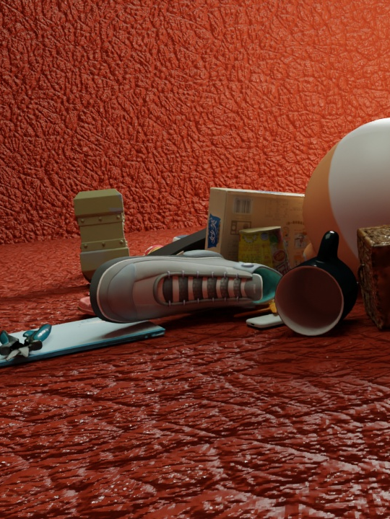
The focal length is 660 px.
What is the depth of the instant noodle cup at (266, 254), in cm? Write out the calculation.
Edges: (255, 228), (271, 299)
Actual size parallel to the image plane ≈ 11.6 cm
Size in pixels = √((271 - 255)² + (299 - 228)²) = 73 px
Depth = focal length · actual size / size in pixels = 660 · 11.6 / 73 = 104.9 cm
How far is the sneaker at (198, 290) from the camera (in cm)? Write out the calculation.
Edges: (89, 297), (282, 274)
Actual size parallel to the image plane ≈ 26.1 cm
Size in pixels = √((282 - 89)² + (297 - 274)²) = 194 px
Depth = focal length · actual size / size in pixels = 660 · 26.1 / 194 = 88.8 cm
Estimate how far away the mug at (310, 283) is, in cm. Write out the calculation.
Edges: (334, 231), (301, 334)
Actual size parallel to the image plane ≈ 13.2 cm
Size in pixels = √((334 - 301)² + (334 - 231)²) = 108 px
Depth = focal length · actual size / size in pixels = 660 · 13.2 / 108 = 80.7 cm
